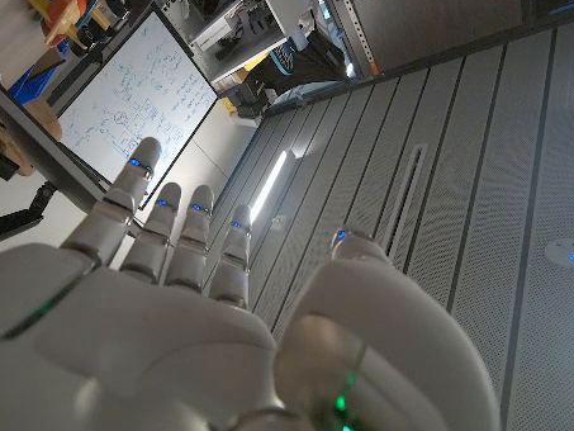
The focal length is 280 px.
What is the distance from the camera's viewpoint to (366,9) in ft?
7.020

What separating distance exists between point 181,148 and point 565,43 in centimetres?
241.3

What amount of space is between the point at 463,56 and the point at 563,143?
3.144ft

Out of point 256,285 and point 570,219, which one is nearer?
point 570,219

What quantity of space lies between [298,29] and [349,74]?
0.636 m

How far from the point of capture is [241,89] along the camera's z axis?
2.542 meters

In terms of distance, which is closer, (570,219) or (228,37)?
(570,219)

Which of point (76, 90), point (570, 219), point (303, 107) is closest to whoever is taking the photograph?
point (570, 219)

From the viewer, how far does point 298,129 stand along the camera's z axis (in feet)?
9.016

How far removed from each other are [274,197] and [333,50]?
1.186m

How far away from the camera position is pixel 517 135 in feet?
5.468

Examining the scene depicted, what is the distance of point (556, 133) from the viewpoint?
1.576 m

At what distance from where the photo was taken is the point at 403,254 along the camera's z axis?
5.181 feet

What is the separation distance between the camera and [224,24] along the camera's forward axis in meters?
2.080

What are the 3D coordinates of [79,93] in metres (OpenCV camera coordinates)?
(-1.352, -0.740, 1.628)

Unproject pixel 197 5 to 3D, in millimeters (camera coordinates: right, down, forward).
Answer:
(-727, -1549, 2166)

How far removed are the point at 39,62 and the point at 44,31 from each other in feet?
3.556

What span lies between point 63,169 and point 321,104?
2.585 meters

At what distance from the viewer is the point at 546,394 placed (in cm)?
108.6

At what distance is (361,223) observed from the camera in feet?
5.921

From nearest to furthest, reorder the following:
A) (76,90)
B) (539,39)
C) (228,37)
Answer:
1. (76,90)
2. (539,39)
3. (228,37)

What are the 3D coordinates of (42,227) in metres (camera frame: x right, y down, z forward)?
(-1.715, 0.078, 1.703)

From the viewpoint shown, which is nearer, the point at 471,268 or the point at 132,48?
the point at 471,268
